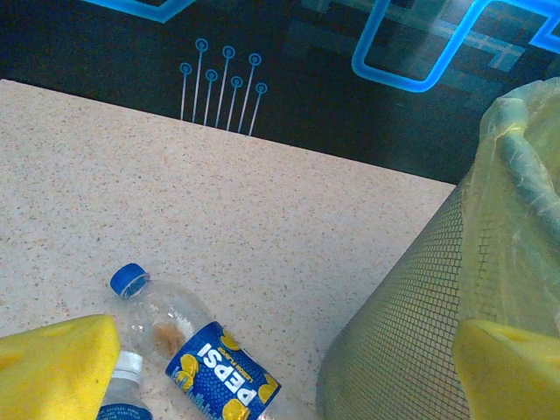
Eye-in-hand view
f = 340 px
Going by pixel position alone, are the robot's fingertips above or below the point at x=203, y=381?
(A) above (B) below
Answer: (A)
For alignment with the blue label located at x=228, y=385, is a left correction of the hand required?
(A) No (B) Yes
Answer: (B)
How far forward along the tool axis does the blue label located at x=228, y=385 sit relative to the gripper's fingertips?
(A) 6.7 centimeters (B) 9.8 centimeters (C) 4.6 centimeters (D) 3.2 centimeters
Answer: (B)
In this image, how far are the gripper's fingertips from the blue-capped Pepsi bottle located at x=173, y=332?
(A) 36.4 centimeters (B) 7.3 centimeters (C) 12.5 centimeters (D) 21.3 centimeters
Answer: (D)
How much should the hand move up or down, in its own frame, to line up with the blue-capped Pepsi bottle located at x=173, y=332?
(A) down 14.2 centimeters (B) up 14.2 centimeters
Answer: (A)
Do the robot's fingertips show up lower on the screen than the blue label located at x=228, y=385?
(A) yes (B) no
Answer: (B)
